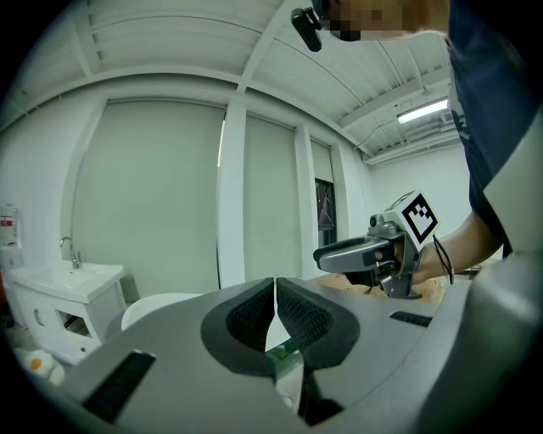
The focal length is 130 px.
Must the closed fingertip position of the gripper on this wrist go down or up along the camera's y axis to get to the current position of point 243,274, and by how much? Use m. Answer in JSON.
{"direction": "down", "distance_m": 0.453}

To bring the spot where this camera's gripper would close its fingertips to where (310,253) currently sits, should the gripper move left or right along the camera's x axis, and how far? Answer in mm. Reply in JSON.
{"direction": "right", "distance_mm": 426}

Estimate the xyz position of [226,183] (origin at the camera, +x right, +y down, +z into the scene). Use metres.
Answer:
(-0.400, -0.291, 1.057)

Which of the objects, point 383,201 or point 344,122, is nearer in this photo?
point 344,122

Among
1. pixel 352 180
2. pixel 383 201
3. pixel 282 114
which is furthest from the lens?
pixel 383 201

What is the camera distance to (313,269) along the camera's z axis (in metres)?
1.392

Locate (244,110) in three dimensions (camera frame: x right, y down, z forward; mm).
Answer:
(-315, -1187, 1170)

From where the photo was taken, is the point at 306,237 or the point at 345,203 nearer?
the point at 306,237

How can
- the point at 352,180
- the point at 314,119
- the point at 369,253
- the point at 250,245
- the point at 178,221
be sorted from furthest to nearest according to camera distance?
the point at 352,180 → the point at 314,119 → the point at 250,245 → the point at 178,221 → the point at 369,253

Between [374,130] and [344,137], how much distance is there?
24.17 inches

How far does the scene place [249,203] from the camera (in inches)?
49.67

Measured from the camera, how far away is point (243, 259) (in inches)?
42.04

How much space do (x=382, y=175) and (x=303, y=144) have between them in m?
2.292

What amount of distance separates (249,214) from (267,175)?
50.2 cm

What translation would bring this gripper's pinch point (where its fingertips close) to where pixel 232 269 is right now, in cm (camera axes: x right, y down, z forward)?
(-35.5, 39.7, 90.4)

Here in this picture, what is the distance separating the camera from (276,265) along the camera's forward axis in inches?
53.36

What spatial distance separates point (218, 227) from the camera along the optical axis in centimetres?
101.2

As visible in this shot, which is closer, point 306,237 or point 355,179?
point 306,237

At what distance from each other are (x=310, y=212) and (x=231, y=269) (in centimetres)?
103.6

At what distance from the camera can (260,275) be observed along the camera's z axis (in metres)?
1.260

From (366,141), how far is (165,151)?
3.200 metres

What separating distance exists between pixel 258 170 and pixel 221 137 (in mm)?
529

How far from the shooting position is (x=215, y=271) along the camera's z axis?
105.0 centimetres

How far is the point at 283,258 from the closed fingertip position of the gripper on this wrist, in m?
1.374

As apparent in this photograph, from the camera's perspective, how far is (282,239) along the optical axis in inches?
55.86

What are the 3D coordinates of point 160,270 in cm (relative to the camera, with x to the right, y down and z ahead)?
(-92.6, 44.6, 81.2)

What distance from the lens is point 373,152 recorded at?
245.4cm
